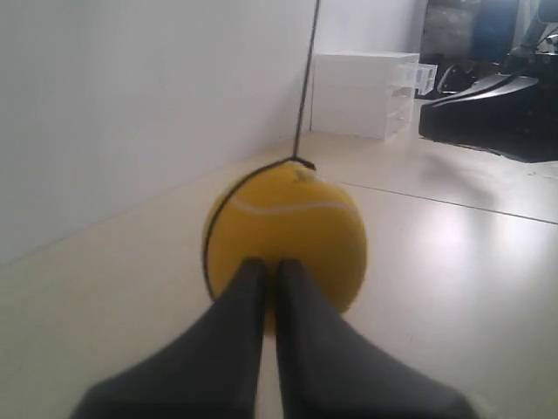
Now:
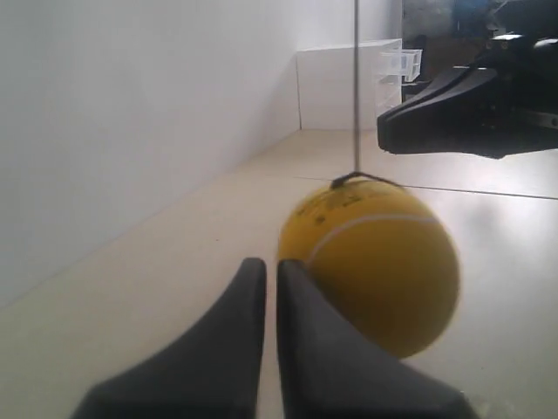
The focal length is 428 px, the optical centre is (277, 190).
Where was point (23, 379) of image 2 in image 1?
[24, 331]
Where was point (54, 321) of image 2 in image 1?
[57, 282]
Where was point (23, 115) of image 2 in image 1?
[51, 82]
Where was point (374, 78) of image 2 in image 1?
[388, 88]
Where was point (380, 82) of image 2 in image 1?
[393, 94]
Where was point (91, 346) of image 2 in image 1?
[91, 309]
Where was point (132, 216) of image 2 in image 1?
[139, 193]
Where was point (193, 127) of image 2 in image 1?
[207, 114]
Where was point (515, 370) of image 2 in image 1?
[494, 373]
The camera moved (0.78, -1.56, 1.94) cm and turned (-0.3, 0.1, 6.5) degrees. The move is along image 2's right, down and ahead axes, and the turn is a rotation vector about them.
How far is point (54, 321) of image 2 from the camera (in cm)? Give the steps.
Match in image 1: (57, 282)
Lens distortion: small
Corrected for the turn = (57, 282) rotated by (0.3, -0.1, -6.5) degrees = (68, 304)
Parallax in y = 304 − 321 = -17 px
Pixels from centre = 304 − 190 = 114 px
Depth = (focal length × move down − pixels from centre × move ahead) ÷ parallax = (428 × (-1.56) − 114 × 1.94) ÷ (-17) = (-667.68 − 221.16) ÷ (-17) = -888.84 ÷ (-17) = 52.3 cm
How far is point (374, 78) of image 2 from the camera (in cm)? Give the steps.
Match in image 1: (388, 88)
Lens distortion: small
Corrected for the turn = (388, 88) rotated by (0.3, -0.1, -6.5) degrees = (375, 74)
Parallax in y = 74 − 78 = -4 px, too small to triangulate
Depth by eye ≈ 116.4 cm
